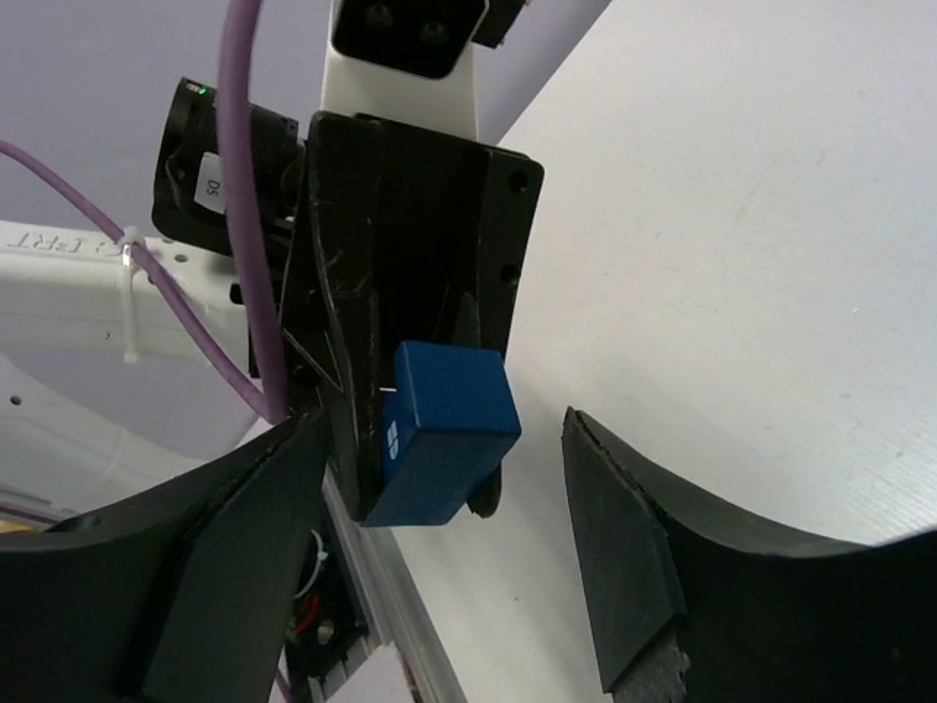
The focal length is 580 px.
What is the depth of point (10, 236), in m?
0.277
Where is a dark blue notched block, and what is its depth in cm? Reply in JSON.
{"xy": [450, 416], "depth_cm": 14.5}
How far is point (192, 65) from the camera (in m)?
0.581
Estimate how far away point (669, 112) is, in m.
0.521
